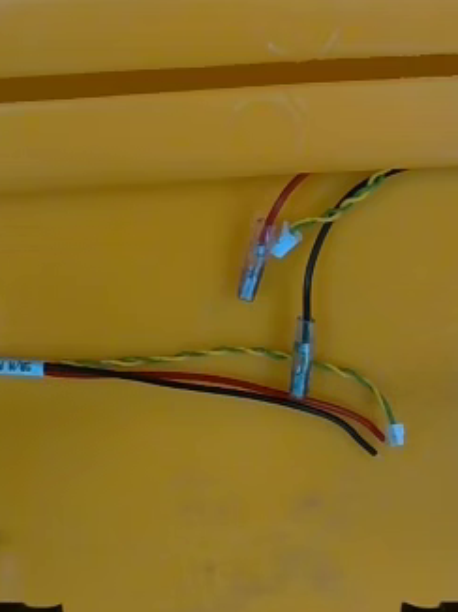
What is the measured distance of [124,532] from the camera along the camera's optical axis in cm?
22.8

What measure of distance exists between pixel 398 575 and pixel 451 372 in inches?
2.83

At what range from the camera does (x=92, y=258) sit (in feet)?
0.640

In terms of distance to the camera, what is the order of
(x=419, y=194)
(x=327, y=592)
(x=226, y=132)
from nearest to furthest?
(x=226, y=132) → (x=419, y=194) → (x=327, y=592)

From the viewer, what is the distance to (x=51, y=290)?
7.80 inches

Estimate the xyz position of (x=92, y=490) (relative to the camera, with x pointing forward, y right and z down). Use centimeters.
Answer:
(22.2, -4.0, 5.4)

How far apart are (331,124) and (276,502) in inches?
5.39

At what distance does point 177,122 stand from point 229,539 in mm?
150

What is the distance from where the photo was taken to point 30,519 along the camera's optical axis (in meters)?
0.226

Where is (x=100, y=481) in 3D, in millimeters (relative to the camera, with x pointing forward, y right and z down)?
(221, -38, 51)

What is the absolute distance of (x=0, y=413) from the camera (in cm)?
21.2

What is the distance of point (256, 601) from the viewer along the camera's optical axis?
0.240m

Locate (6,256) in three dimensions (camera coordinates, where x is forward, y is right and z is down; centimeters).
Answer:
(19.4, -5.8, -1.3)

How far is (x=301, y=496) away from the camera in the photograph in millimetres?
225

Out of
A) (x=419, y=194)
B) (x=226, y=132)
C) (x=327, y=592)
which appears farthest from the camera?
(x=327, y=592)

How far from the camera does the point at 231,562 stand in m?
0.234

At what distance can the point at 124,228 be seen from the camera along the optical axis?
192 millimetres

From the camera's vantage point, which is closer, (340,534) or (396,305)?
(396,305)

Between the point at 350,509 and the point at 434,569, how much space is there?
1.44 inches

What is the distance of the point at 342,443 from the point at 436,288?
0.176ft

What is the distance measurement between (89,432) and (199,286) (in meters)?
0.055

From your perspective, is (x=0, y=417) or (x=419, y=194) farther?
(x=0, y=417)

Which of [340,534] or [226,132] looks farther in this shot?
[340,534]
